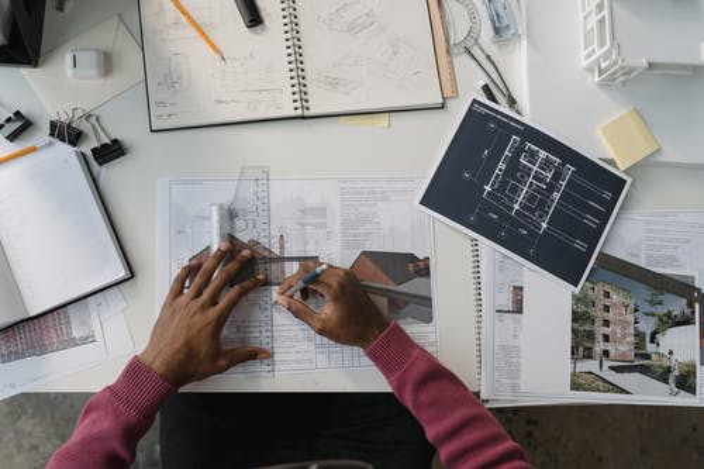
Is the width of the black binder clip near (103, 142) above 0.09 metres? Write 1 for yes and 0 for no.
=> 0
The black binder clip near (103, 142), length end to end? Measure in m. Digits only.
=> 0.07
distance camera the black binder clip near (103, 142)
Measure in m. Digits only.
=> 1.14
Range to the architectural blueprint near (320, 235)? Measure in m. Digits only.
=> 1.14
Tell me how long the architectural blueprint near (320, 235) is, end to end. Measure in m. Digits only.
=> 0.40
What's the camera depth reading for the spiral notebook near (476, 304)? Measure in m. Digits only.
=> 1.15
